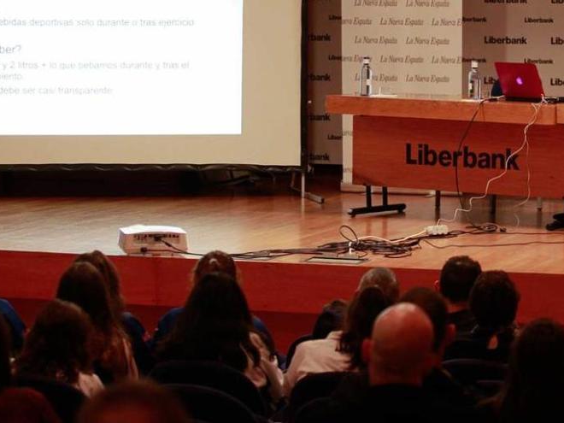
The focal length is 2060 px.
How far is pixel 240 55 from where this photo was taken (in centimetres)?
1692

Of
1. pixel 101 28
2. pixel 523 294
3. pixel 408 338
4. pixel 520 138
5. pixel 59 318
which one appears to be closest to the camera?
pixel 408 338

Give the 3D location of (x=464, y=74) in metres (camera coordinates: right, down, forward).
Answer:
(1.63, -1.22, 18.41)

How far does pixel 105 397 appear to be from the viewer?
3272 millimetres

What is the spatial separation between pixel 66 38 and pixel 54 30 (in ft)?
0.40

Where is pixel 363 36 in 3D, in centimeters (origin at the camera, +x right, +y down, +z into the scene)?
(69, -149, 1746)

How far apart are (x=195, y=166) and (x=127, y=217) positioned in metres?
1.90

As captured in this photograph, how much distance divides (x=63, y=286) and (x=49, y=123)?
30.3 feet

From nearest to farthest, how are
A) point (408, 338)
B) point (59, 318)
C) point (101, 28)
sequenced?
point (408, 338), point (59, 318), point (101, 28)

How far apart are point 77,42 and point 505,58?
4.01m

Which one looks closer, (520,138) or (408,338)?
(408,338)

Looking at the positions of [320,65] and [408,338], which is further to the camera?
[320,65]

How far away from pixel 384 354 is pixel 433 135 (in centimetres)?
956

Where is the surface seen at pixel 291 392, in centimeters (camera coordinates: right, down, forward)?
(3, 60, 681)

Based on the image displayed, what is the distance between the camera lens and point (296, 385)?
6.74 m

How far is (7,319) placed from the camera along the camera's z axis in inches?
339

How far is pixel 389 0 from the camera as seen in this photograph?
17.4 meters

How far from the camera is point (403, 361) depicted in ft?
17.3

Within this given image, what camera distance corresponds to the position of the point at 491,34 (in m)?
18.4

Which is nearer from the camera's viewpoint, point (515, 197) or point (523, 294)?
point (523, 294)

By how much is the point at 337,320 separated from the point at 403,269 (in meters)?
3.00

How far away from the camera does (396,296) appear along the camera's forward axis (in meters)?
8.14

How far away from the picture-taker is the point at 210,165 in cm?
1703
